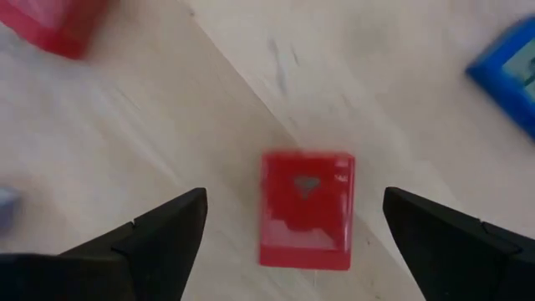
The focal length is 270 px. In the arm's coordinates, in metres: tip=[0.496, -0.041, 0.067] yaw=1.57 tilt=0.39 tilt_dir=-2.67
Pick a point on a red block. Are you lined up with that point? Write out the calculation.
Red block: at (305, 208)
Where the gripper would land: (298, 189)
Offset right in the picture ≈ 0.003 m
Offset up in the picture ≈ -0.009 m
Picture right, in the arm's axes = (cos(yaw), sin(yaw)) = (cos(1.57), sin(1.57)) = (0.001, 1.000)
Picture up, in the arm's axes = (-sin(yaw), cos(yaw)) = (-1.000, 0.001)
Move = offset right * picture right + offset up * picture up = 0.003 * (0.001, 1.000) + (-0.009) * (-1.000, 0.001) = (0.009, 0.003) m
Target = tip + move = (0.496, -0.041) + (0.009, 0.003) = (0.505, -0.038) m
Distance to move = sqrt(0.009^2 + 0.003^2) = 0.009 m
Lined up (within 0.02 m)? 0.009 < 0.02, so yes
